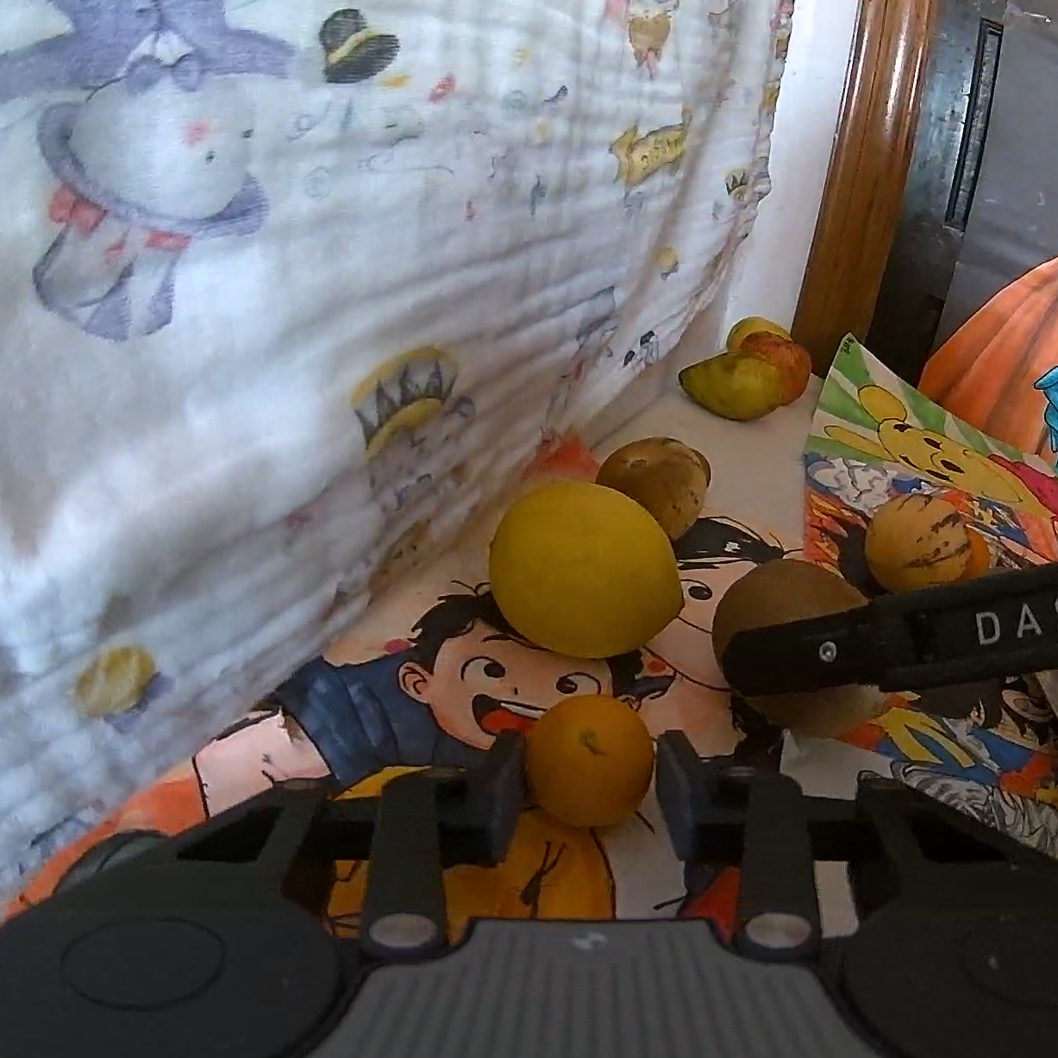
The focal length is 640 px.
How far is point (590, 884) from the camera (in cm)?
14.2
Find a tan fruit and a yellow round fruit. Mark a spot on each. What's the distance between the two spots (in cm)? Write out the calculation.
Tan fruit: at (664, 475), depth ≈ 25.3 cm
Yellow round fruit: at (583, 565), depth ≈ 18.2 cm
Difference in the image plane ≈ 5.0 cm
Depth difference = 25.3 − 18.2 = 7.1 cm
Total distance = √(difference in the image plane² + depth difference²) = √(5.0² + 7.1²) = 8.7 cm
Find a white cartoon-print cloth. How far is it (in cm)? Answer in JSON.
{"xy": [257, 284], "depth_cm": 7.8}
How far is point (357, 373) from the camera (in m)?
0.107
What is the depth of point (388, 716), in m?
0.169
